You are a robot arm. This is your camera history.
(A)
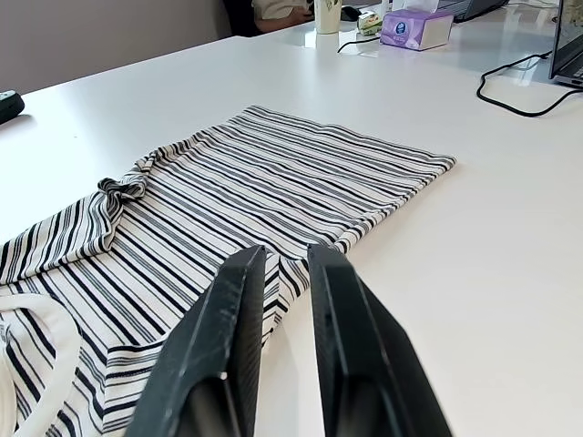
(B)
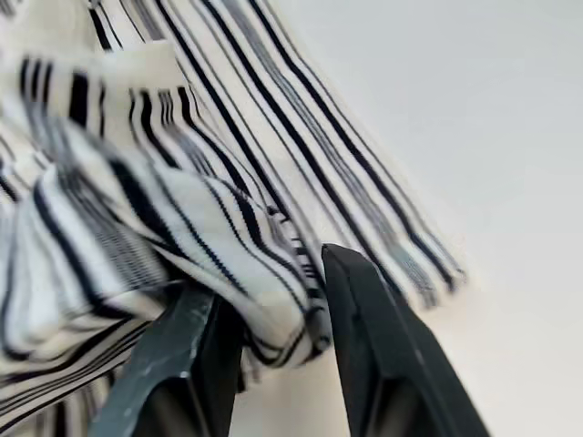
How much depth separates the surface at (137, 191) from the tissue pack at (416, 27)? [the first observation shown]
Approximately 289 mm.

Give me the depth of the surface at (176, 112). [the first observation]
It's roughly 488 mm from the lens.

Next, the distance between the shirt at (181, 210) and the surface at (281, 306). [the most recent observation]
34 mm or so.

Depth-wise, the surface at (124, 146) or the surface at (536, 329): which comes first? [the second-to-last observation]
The closer one is the surface at (536, 329).

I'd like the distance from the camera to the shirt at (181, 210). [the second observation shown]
Close to 68 mm.

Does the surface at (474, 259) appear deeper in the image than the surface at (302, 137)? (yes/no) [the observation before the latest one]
No

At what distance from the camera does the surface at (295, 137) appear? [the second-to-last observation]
The camera is 383 mm from the surface at (295, 137).

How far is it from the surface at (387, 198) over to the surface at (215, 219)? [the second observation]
roughly 83 mm

